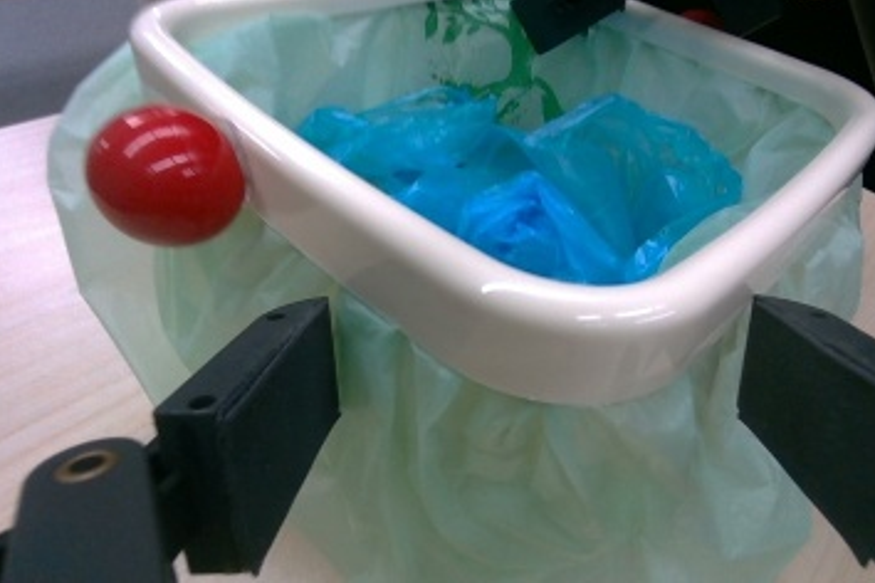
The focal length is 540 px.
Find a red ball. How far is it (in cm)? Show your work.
Location: (164, 176)
Edge pixels: (131, 111), (197, 242)
Size in the image = √((197 − 131)² + (242 − 111)²) = 147 px
Physical size ≈ 2.5 cm
Depth = focal length × physical size / size in the image = 540 × 2.5 / 147 = 9.2 cm
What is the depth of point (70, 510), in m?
0.05
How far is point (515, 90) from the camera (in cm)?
21.5
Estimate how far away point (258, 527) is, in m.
0.07
